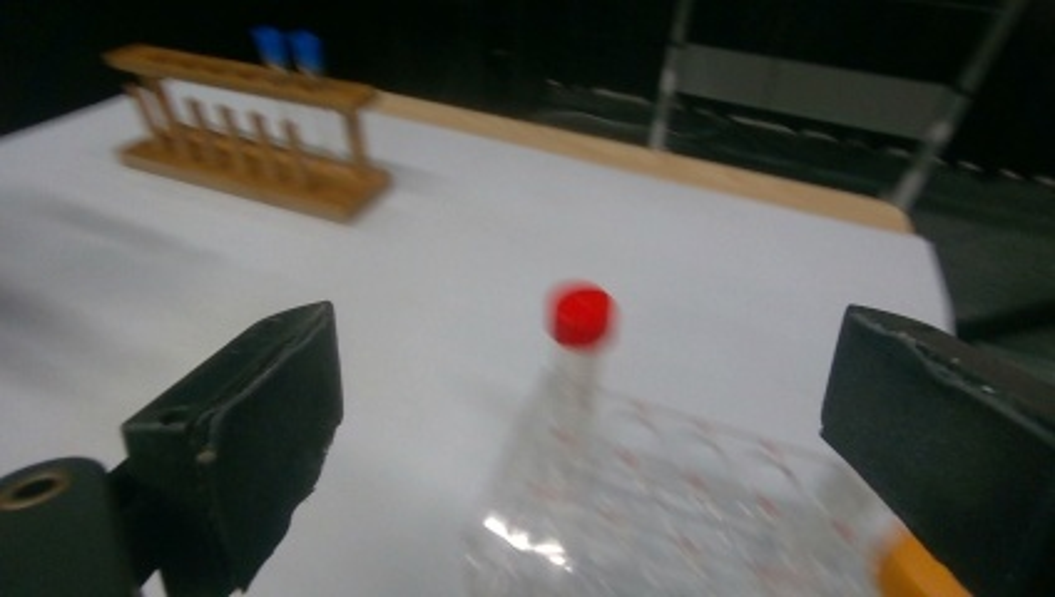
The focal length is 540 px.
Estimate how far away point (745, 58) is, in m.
1.59
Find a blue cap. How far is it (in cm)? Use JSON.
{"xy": [304, 43], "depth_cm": 38.3}
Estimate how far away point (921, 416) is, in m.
0.07
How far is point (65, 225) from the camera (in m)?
0.41
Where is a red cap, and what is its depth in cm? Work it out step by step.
Location: (583, 304)
Opposite edges: (579, 348), (584, 283)
Size in pixels = √((584 - 579)² + (348 - 283)²) = 65 px
True size ≈ 2.1 cm
Depth = focal length × true size / size in pixels = 540 × 2.1 / 65 = 17.4 cm
